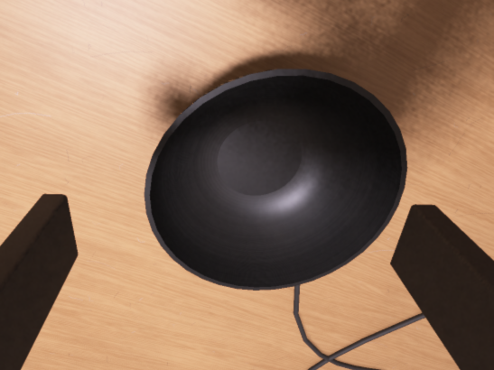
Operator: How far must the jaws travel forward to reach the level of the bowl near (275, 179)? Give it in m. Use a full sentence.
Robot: The forward distance from the fingertips along the gripper's pointing direction to the bowl near (275, 179) is 0.124m.
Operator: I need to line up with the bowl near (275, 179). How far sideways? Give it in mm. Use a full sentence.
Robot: The side offset from the fingertips to the bowl near (275, 179) works out to 38mm to the right.
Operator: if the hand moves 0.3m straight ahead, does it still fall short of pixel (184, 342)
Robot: nope
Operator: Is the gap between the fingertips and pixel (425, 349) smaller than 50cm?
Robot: yep
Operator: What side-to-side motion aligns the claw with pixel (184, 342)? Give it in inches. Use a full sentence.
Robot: Relative to the jaws, the side-to-side position of pixel (184, 342) is 1.2in to the left.
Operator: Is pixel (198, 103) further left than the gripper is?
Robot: yep
